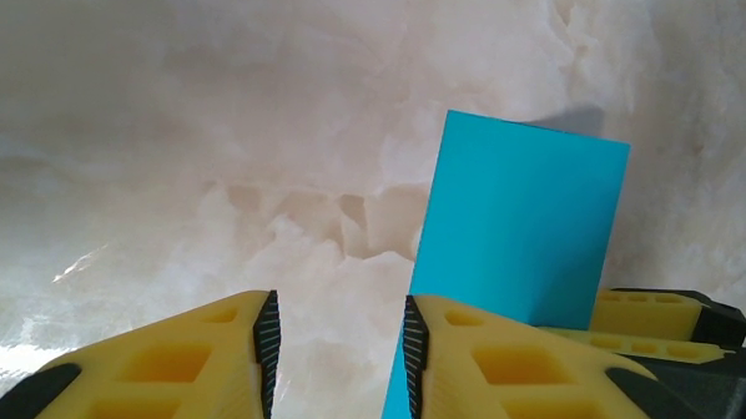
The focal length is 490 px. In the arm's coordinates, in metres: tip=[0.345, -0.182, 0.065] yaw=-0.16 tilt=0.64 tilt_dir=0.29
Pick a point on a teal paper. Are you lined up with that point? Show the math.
Teal paper: at (523, 195)
Spot straight below the gripper: (238, 231)
Offset right in the image ~ 0.111 m
Offset up in the image ~ -0.005 m (measured in the arm's xy plane; from this camera angle, the point appears above the landing spot)
Image right, in the arm's axes = (cos(yaw), sin(yaw)) = (cos(-0.16), sin(-0.16)) = (0.987, -0.159)
Image up, in the arm's axes = (-sin(yaw), cos(yaw)) = (0.159, 0.987)
Move = offset right * image right + offset up * image up = 0.111 * (0.987, -0.159) + (-0.005) * (0.159, 0.987) = (0.109, -0.023) m
New position = tip + move = (0.345, -0.182) + (0.109, -0.023) = (0.454, -0.205) m
Length of the move = sqrt(0.109**2 + (-0.023)**2) = 0.111 m
Lined up (within 0.02 m)? 0.111 >= 0.02, so no
